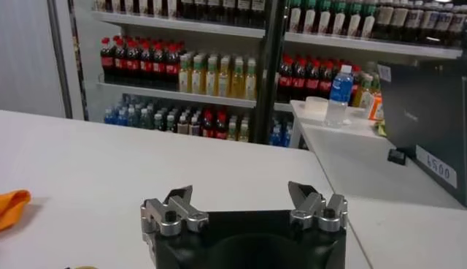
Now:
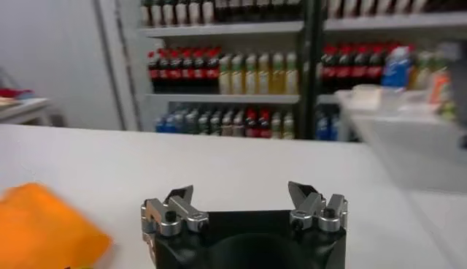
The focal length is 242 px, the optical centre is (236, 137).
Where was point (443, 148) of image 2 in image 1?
[375, 160]
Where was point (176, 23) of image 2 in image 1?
[136, 11]
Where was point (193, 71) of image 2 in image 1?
[151, 64]
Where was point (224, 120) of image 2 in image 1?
[181, 119]
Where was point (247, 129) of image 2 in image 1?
[204, 129]
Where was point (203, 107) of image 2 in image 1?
[159, 102]
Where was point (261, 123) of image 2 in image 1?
[218, 124]
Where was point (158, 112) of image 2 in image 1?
[110, 104]
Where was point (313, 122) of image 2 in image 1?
[268, 128]
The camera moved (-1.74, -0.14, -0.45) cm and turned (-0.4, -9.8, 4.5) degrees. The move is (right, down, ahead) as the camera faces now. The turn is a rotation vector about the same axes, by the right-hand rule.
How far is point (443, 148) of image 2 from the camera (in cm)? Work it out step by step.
In image 1: (375, 160)
Lens distortion: small
Without the rotation = (375, 160) rotated by (0.4, 9.8, -4.5) degrees = (438, 147)
Parallax in x = 438 - 443 = -5 px, too small to triangulate
Estimated depth ≈ 56.4 cm
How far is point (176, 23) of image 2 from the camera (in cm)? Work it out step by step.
In image 1: (136, 11)
Lens distortion: small
Without the rotation = (136, 11) rotated by (0.4, 9.8, -4.5) degrees = (172, 22)
Parallax in x = 172 - 176 = -4 px, too small to triangulate
Estimated depth ≈ 129.2 cm
